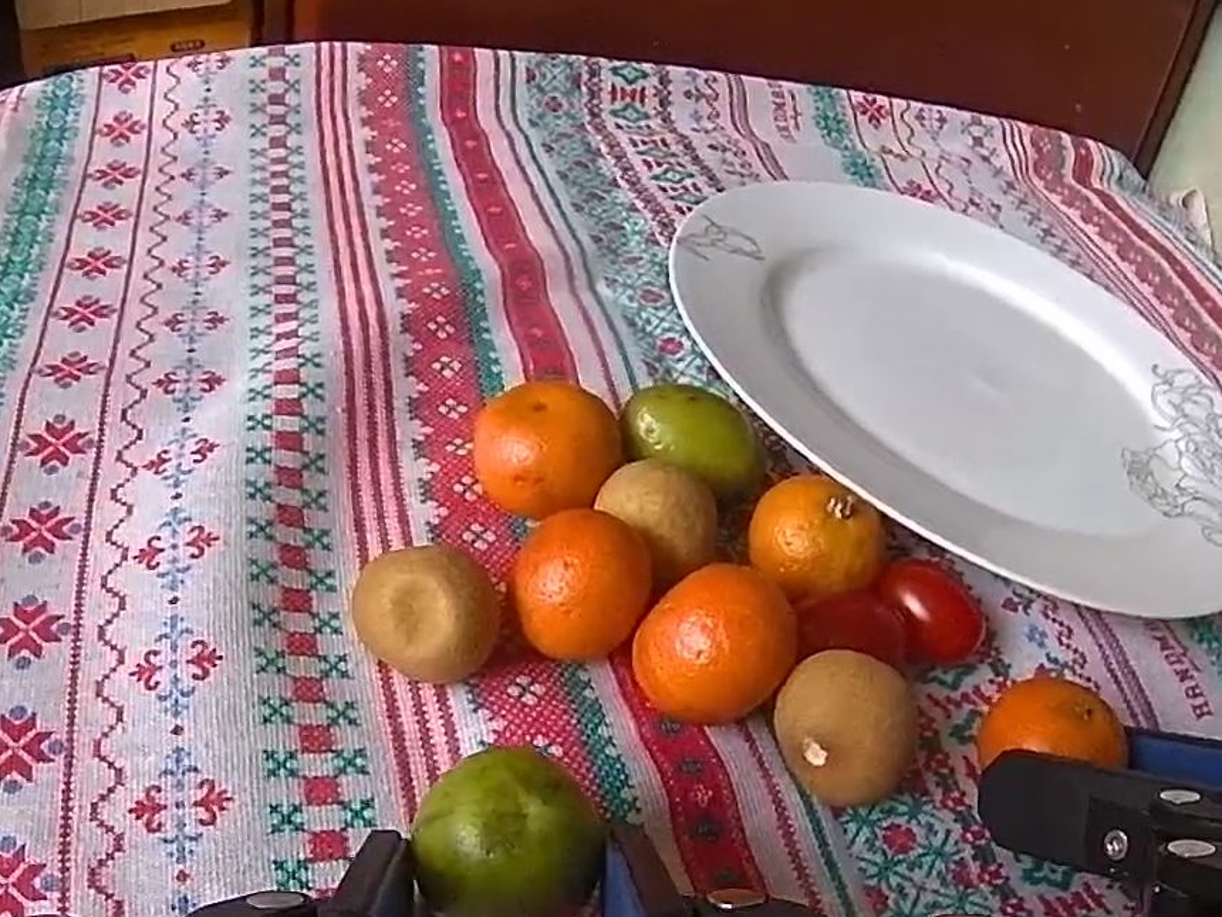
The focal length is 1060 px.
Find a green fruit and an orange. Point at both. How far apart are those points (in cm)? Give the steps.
Green fruit: pixel (509, 846), depth ~ 14.2 cm
Orange: pixel (714, 647), depth ~ 18.9 cm
Difference across the image ~ 4.4 cm
Depth difference = 18.9 - 14.2 = 4.7 cm
Distance = sqrt(difference across the image**2 + depth difference**2) = sqrt(4.4**2 + 4.7**2) = 6.4 cm
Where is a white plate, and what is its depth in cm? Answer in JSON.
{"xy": [958, 377], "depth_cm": 29.5}
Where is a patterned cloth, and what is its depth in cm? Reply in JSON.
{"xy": [161, 346], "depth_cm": 26.5}
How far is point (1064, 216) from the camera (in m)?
0.41
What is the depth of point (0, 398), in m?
0.24
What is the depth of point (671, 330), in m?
0.29
